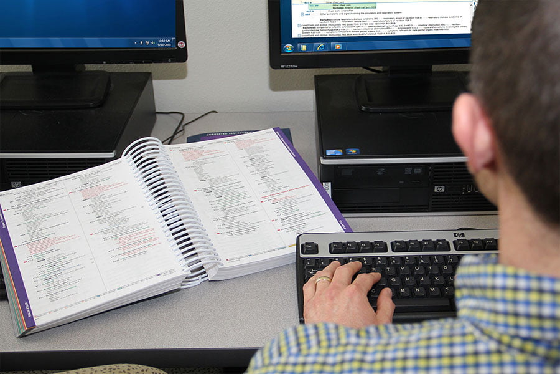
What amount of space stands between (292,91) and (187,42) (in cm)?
25

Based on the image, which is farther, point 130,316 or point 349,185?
point 349,185

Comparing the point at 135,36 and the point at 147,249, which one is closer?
the point at 147,249

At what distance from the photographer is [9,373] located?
112 cm

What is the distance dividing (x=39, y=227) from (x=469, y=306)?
2.09 ft

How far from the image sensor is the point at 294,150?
105 centimetres

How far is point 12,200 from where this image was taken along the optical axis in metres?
0.89

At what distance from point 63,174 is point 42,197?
0.08 meters

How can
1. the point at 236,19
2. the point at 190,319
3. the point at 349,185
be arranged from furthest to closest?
the point at 236,19 > the point at 349,185 > the point at 190,319

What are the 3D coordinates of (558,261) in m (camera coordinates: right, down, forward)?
(0.19, 0.05, 0.40)

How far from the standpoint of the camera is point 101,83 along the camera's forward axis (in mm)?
1146

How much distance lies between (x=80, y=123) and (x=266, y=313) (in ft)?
1.67

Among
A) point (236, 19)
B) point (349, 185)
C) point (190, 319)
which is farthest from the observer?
point (236, 19)

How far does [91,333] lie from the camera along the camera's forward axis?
737mm

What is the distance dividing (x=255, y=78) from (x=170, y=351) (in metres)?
0.72

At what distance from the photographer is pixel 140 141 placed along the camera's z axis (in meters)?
1.12

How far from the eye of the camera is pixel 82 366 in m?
0.73

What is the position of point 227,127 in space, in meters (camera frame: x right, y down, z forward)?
(-0.11, -0.13, 1.24)

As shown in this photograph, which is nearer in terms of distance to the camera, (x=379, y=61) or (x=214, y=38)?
(x=379, y=61)

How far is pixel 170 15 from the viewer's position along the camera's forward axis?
103 cm

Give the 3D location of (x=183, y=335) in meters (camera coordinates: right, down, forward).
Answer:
(-0.12, 0.19, 0.74)

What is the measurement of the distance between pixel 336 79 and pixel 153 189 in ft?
1.53

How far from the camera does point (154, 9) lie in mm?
1027
